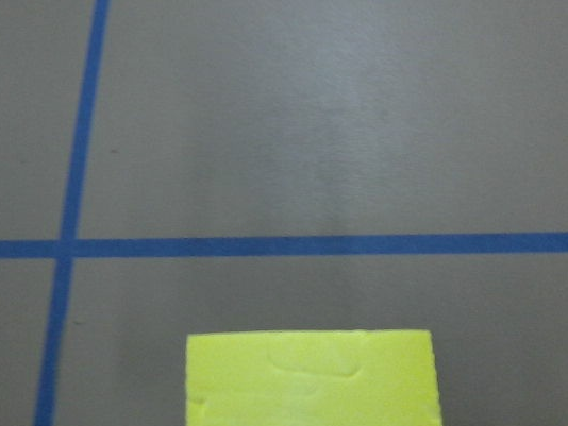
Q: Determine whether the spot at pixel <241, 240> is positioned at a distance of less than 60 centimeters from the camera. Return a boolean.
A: True
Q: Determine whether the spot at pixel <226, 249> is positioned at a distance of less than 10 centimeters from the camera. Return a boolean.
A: False
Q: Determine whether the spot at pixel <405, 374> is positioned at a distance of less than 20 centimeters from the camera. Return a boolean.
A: True
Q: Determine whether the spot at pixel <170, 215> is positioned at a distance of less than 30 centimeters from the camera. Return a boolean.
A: True
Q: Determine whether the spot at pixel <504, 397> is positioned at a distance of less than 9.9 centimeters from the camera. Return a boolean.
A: False
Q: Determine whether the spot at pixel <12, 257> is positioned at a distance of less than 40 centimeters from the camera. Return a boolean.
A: True
